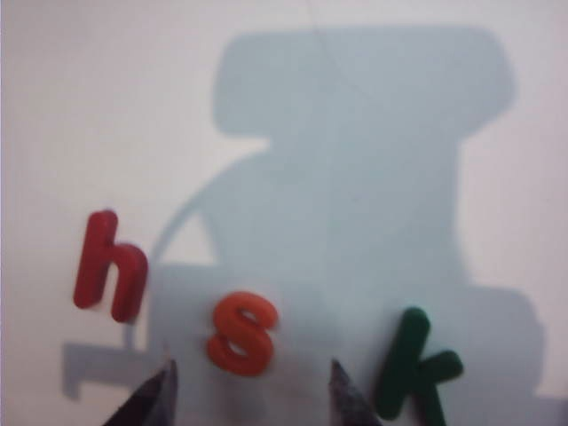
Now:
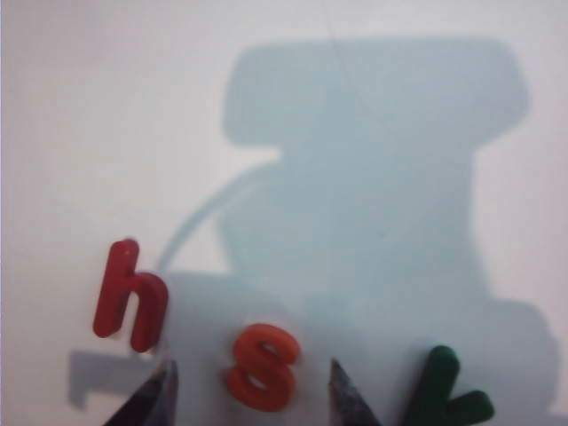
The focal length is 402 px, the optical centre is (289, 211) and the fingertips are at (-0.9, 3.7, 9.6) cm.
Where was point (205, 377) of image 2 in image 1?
[186, 349]
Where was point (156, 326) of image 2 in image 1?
[136, 297]
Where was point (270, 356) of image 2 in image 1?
[249, 322]
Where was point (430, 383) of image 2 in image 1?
[402, 344]
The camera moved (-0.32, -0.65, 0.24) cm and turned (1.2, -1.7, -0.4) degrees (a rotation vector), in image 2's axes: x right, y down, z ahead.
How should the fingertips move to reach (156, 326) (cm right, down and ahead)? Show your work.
In image 1: (136, 297)
Lens distortion: small
With the camera's turn undone = (136, 297) rotated by (-1.2, 1.7, 0.4) degrees = (148, 304)
Shift in y = 304 - 326 = -22 px
Pixels from centre = 304 - 211 = 93 px
Depth = (focal length × move down - pixels from centre × move ahead) / shift = (402 × (-0.65) - 93 × 0.24) / (-22) = (-261.3 - 22.32) / (-22) = -283.62 / (-22) = 12.9 cm
Right of the camera = (x - centre x) × depth / focal length = (156 - 289) × 12.9 / 402 = -4.3 cm
Down from the camera = (y - centre y) × depth / focal length = (326 - 211) × 12.9 / 402 = 3.7 cm
Offset = (right, down, depth) - fingertips = (-4.3, 3.7, 12.9) - (-0.9, 3.7, 9.6) = (-3.4, 0.0, 3.3) cm
Is that point where the fingertips would close? no
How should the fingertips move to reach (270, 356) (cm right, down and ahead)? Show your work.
In image 1: (249, 322)
Lens distortion: small
With the camera's turn undone = (249, 322) rotated by (-1.2, 1.7, 0.4) degrees = (260, 331)
Shift in y = 331 - 356 = -25 px
Pixels from centre = 331 - 211 = 120 px
Depth = (focal length × move down - pixels from centre × move ahead) / shift = (402 × (-0.65) - 120 × 0.24) / (-25) = (-261.3 - 28.8) / (-25) = -290.1 / (-25) = 11.6 cm
Right of the camera = (x - centre x) × depth / focal length = (270 - 289) × 11.6 / 402 = -0.5 cm
Down from the camera = (y - centre y) × depth / focal length = (356 - 211) × 11.6 / 402 = 4.2 cm
Offset = (right, down, depth) - fingertips = (-0.5, 4.2, 11.6) - (-0.9, 3.7, 9.6) = (0.4, 0.5, 2.0) cm
Is that point where the fingertips would close? no
